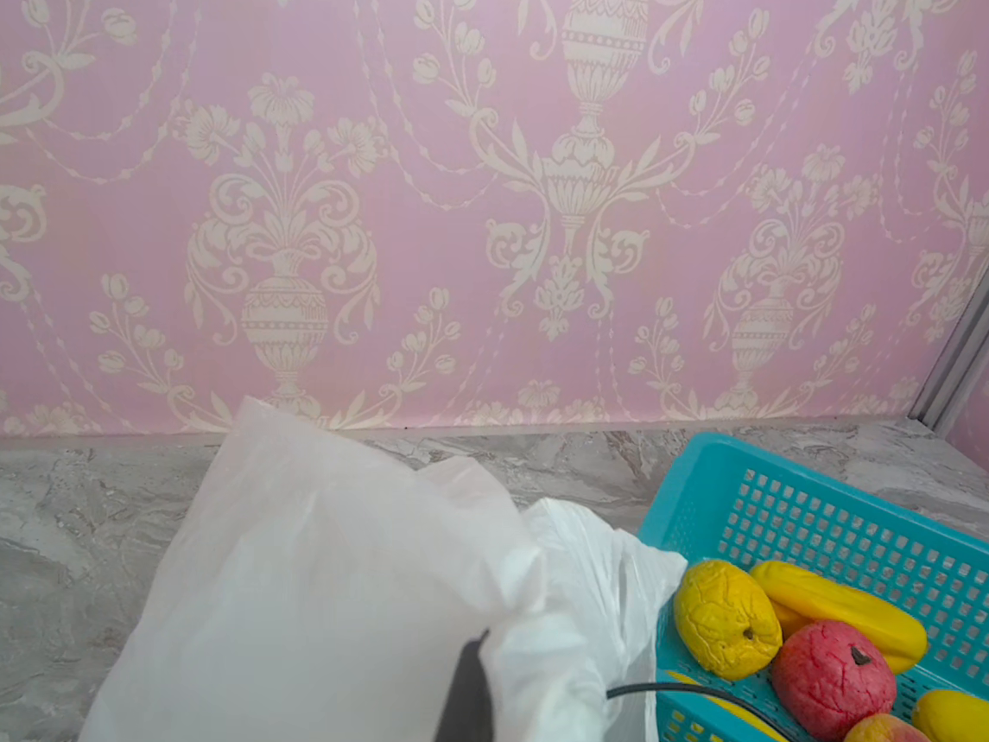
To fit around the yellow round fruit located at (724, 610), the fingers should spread 6.8cm.
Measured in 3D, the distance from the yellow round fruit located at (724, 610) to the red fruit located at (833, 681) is 7.8cm.
